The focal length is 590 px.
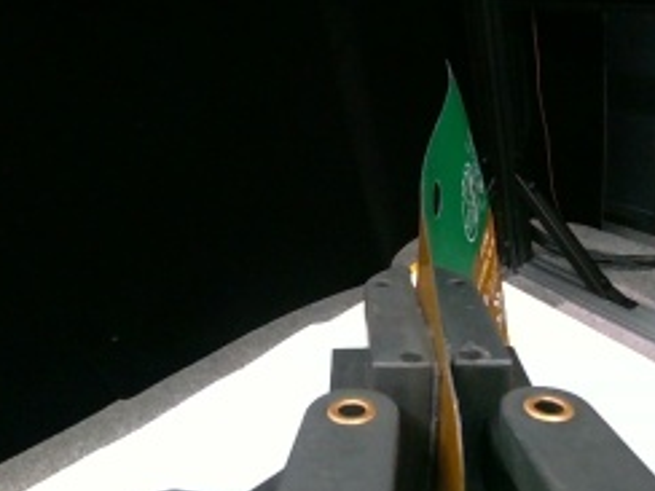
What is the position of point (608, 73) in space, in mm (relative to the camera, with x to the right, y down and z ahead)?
(718, -439, 1462)

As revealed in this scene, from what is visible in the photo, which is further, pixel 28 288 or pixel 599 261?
pixel 599 261

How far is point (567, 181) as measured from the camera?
1.595m

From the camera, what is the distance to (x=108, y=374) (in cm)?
124.9

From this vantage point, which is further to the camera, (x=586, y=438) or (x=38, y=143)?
(x=38, y=143)

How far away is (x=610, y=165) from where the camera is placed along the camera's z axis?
1.584 metres

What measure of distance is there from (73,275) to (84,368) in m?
0.212

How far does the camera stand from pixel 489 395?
0.075 metres

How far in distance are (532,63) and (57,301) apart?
1.168 meters

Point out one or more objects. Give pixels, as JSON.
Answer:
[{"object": "packet", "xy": [460, 199]}]

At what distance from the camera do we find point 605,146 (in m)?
1.556

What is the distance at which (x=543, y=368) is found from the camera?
46.5 cm

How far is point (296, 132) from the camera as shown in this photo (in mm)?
1264

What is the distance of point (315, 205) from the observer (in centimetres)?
135.1

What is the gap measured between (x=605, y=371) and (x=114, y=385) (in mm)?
1077

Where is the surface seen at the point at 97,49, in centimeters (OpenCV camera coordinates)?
(-38.6, -33.1, 103.0)

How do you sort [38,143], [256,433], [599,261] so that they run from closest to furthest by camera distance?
[256,433] < [38,143] < [599,261]

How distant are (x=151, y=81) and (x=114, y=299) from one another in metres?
0.433
